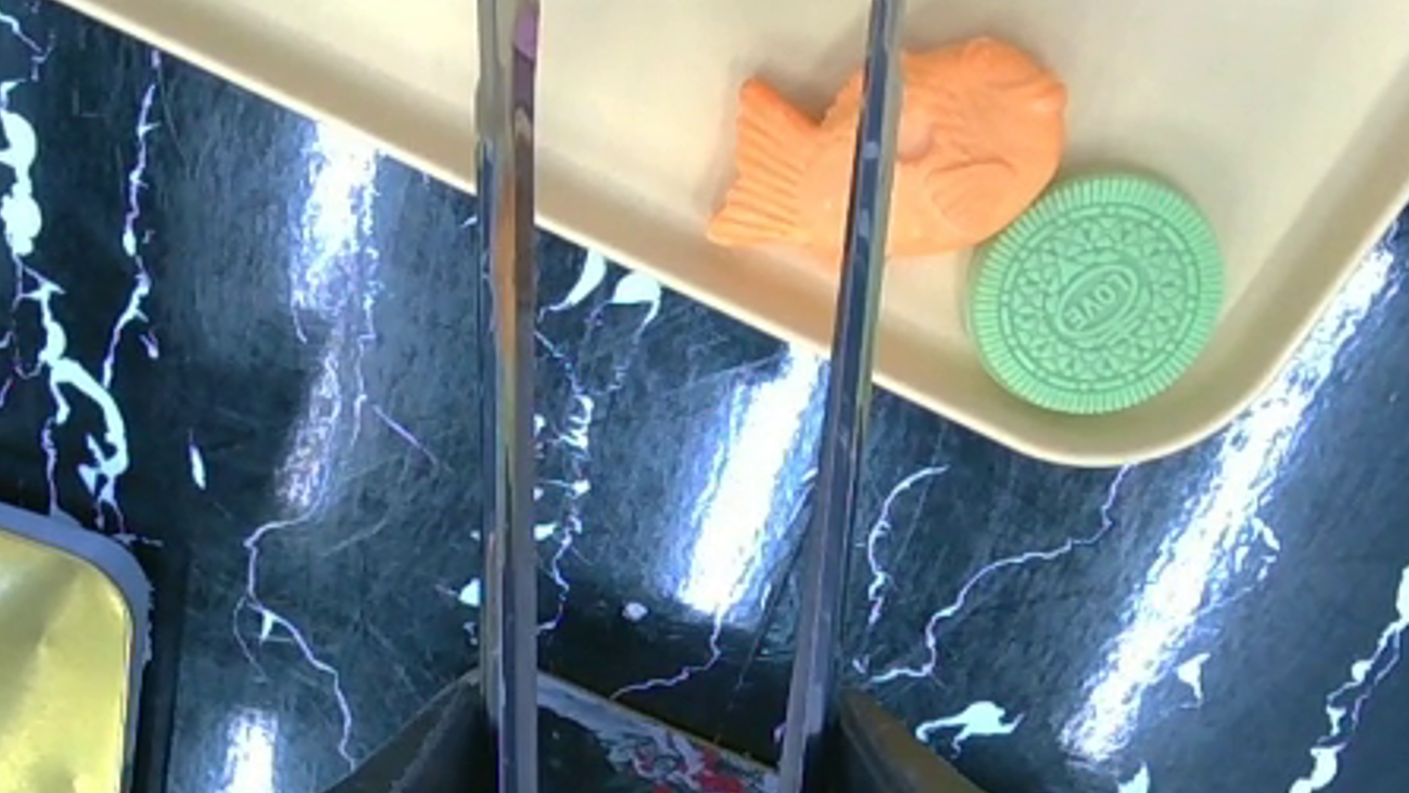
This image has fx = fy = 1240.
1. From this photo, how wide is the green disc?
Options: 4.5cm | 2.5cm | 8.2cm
4.5cm
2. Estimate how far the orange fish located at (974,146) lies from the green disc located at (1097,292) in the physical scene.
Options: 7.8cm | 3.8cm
3.8cm
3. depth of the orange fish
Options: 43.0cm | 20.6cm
20.6cm
